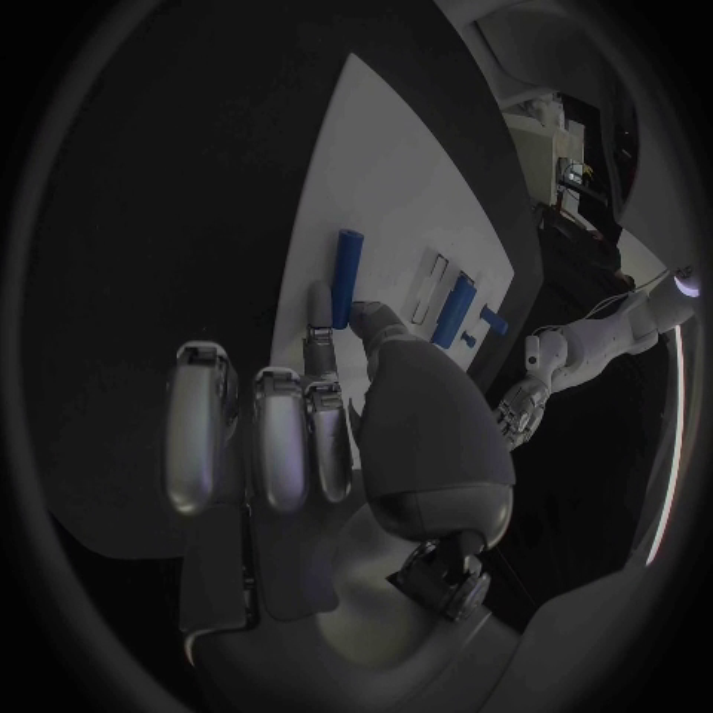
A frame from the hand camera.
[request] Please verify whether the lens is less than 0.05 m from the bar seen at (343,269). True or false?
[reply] false
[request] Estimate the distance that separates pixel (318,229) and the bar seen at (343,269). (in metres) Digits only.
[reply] 0.025
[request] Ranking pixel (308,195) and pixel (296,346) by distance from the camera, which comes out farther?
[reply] pixel (296,346)
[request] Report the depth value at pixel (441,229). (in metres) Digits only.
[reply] 0.155
